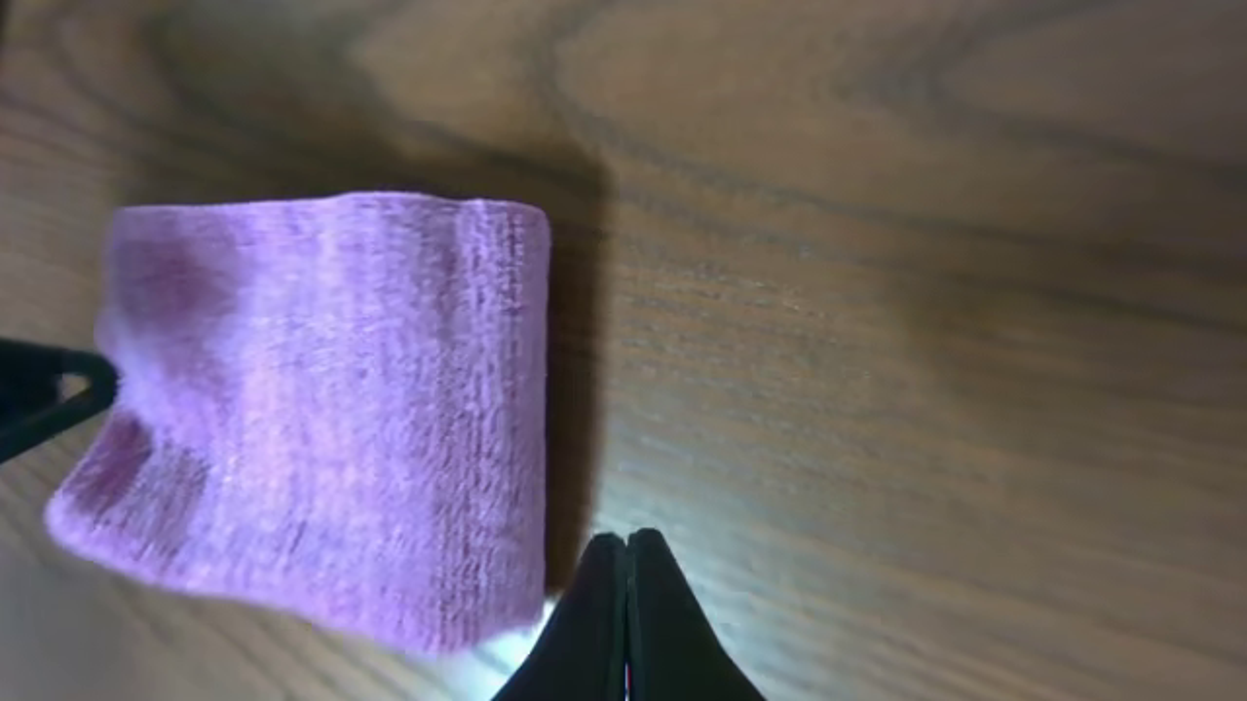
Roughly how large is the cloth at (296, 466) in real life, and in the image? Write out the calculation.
Actual size ≈ 11.6 cm
Opposite edges: (294, 610), (301, 201)
Size in the image = √((301 − 294)² + (610 − 201)²) = 409 px
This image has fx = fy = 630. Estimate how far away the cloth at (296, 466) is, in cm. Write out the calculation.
Depth = focal length × actual size / size in the image = 630 × 11.6 / 409 = 17.9 cm
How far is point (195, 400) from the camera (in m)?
0.20
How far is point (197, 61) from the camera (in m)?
0.26
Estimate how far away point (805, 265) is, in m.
0.16
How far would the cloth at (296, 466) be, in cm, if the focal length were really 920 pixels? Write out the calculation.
Depth = focal length × actual size / size in the image = 920 × 11.6 / 409 = 26.1 cm
